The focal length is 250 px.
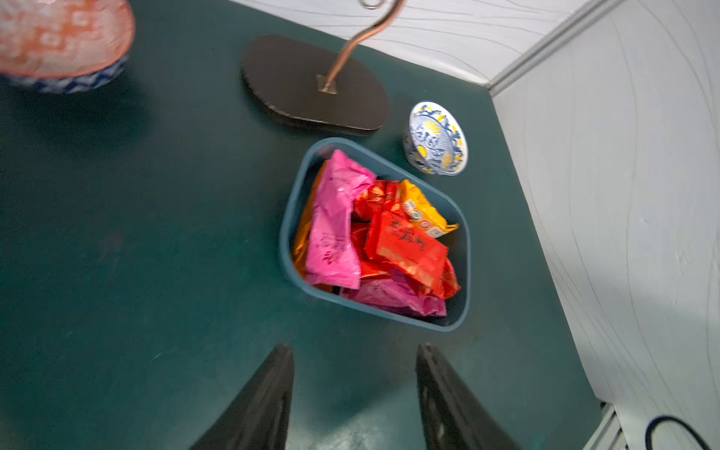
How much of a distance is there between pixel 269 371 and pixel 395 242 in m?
0.204

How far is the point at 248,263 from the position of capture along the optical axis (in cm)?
26.2

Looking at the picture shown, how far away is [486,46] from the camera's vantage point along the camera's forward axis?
0.542 m

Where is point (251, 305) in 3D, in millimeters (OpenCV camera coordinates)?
(-106, 80, 253)

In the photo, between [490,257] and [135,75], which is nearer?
[135,75]

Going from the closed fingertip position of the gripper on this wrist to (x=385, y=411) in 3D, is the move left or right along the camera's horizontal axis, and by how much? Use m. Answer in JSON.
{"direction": "right", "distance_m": 0.032}

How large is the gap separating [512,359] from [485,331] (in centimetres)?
7.4

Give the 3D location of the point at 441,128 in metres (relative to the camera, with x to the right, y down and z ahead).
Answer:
(0.141, -0.144, 0.422)

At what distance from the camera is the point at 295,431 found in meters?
0.243

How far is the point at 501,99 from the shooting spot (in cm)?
65.6

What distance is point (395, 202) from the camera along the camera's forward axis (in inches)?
11.80

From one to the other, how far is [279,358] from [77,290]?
224 mm

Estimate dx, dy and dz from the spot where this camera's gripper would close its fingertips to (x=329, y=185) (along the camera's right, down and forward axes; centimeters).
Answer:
(-2.9, -8.3, 15.7)

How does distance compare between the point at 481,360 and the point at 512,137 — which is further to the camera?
the point at 512,137

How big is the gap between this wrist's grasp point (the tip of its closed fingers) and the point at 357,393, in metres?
0.227

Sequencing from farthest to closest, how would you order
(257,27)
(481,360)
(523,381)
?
(523,381), (481,360), (257,27)

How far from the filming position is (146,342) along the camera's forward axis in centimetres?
20.9

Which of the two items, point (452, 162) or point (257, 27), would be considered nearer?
point (257, 27)

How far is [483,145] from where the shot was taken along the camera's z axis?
54.9 cm

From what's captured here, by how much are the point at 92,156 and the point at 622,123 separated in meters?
0.783

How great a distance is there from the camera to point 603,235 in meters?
0.505

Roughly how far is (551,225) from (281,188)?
1.989 ft

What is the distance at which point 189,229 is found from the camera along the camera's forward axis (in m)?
0.245

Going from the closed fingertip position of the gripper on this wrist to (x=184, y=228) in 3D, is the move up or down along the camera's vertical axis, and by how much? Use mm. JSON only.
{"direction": "up", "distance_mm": 43}

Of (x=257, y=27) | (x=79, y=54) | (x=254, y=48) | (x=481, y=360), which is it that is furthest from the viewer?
(x=481, y=360)

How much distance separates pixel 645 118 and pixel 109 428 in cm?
80.7

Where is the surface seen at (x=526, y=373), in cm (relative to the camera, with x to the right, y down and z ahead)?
(28.6, 24.2, 42.4)
